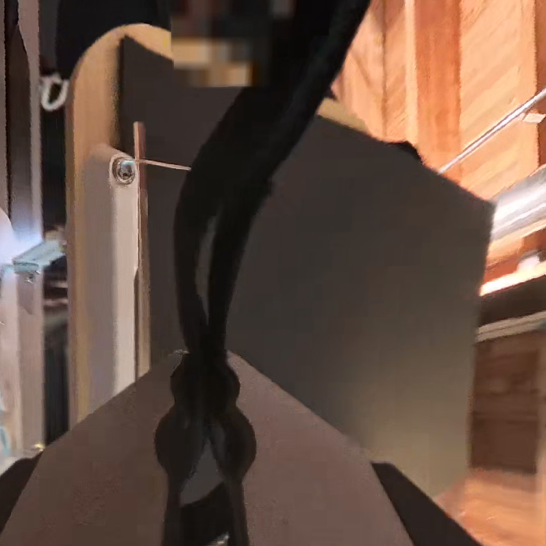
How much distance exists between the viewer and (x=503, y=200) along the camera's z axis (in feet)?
9.83

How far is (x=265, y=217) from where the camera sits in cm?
34.0

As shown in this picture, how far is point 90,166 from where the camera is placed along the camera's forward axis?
0.26 meters

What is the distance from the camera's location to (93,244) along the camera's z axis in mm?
252

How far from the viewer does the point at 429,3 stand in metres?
5.13

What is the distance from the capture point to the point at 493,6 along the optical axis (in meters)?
4.73

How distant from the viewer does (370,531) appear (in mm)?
77
